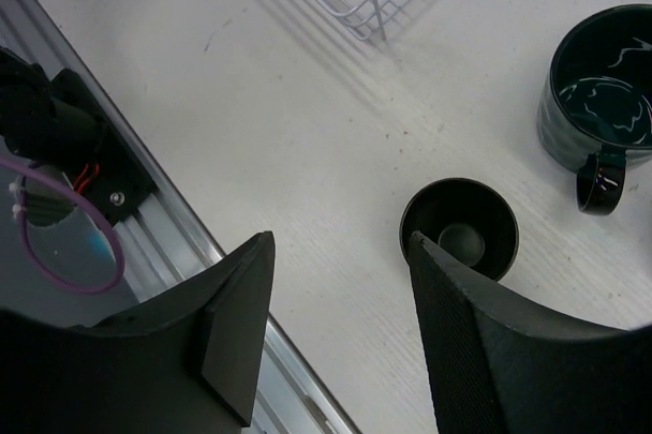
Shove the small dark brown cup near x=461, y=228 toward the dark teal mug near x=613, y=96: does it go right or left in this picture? right
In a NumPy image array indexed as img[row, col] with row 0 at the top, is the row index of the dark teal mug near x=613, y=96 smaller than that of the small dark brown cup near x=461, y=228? yes
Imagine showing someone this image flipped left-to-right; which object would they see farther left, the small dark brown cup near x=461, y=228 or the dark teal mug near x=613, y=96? the dark teal mug
